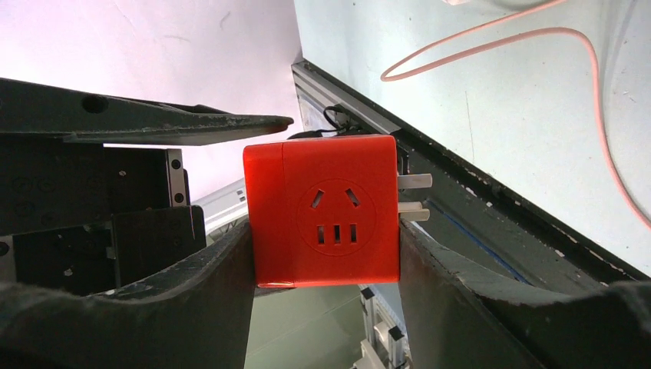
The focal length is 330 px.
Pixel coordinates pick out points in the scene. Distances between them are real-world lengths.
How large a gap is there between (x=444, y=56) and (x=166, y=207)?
27.9 centimetres

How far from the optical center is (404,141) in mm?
441

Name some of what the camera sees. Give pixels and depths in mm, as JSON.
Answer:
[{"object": "metal prongs", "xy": [415, 181], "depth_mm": 157}]

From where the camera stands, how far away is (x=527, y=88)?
0.25 m

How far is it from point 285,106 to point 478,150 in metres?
0.54

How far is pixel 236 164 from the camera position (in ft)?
2.66

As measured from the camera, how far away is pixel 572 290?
0.939ft

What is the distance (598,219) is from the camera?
24.4 centimetres

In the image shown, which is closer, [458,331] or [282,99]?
[458,331]

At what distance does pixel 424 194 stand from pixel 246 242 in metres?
0.36

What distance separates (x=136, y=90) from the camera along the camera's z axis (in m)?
0.62

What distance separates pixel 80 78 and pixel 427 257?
2.276 ft

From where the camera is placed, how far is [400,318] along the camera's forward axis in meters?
0.73

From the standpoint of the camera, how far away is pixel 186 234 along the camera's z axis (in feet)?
0.61

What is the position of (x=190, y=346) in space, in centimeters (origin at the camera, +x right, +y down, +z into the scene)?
(-3.0, 3.5, 7.2)

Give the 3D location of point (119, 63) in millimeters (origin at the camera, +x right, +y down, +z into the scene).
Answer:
(-374, -219, 586)

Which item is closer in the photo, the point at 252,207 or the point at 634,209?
the point at 252,207

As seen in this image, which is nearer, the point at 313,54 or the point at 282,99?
the point at 313,54
